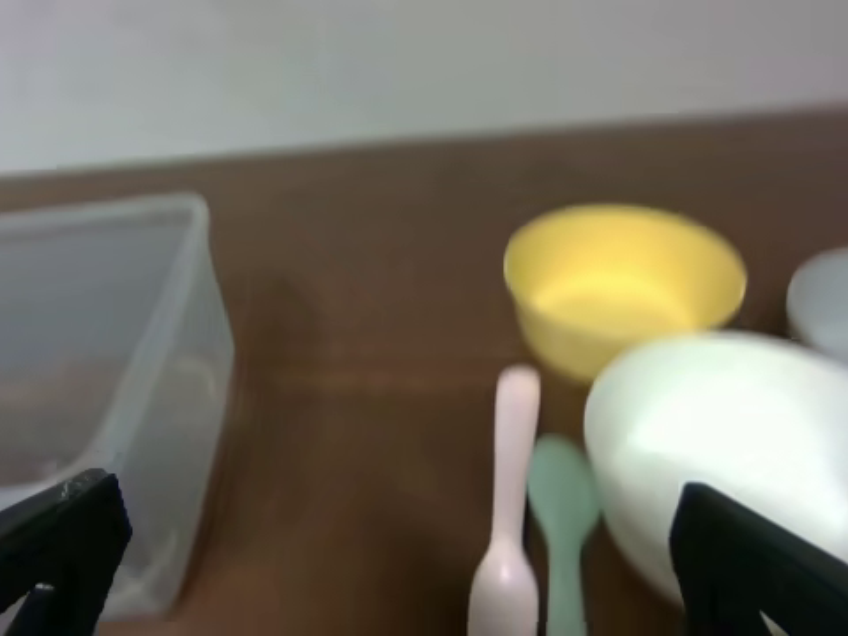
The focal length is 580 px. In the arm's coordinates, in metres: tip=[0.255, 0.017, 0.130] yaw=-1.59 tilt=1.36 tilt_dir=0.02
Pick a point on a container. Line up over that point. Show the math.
Container: at (32, 350)
Where the gripper would land: below the image
Offset right in the image ≈ -0.241 m
Offset up in the image ≈ 0.209 m
Image right, in the arm's axes = (cos(yaw), sin(yaw)) = (cos(-1.59), sin(-1.59)) = (-0.019, -1.000)
Image up, in the arm's axes = (-sin(yaw), cos(yaw)) = (1.000, -0.019)
Move = offset right · image right + offset up · image up = -0.241 · (-0.019, -1.000) + 0.209 · (1.000, -0.019) = (0.214, 0.237) m
Target = tip + move = (0.255, 0.017) + (0.214, 0.237) = (0.469, 0.254) m
Distance to move = √(0.214² + 0.237²) = 0.319 m
Already lined up (within 0.02 m)? 0.319 ≥ 0.02, so no
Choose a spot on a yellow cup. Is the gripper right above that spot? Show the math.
Yellow cup: at (626, 274)
Where the gripper would land: below the image
Offset right in the image ≈ 0.125 m
Offset up in the image ≈ 0.245 m
Image right, in the arm's axes = (cos(yaw), sin(yaw)) = (cos(-1.59), sin(-1.59)) = (-0.019, -1.000)
Image up, in the arm's axes = (-sin(yaw), cos(yaw)) = (1.000, -0.019)
Move = offset right · image right + offset up · image up = 0.125 · (-0.019, -1.000) + 0.245 · (1.000, -0.019) = (0.243, -0.130) m
Target = tip + move = (0.255, 0.017) + (0.243, -0.130) = (0.498, -0.113) m
Distance to move = √(0.243² + (-0.130)²) = 0.276 m
Lined up (within 0.02 m)? 0.276 ≥ 0.02, so no
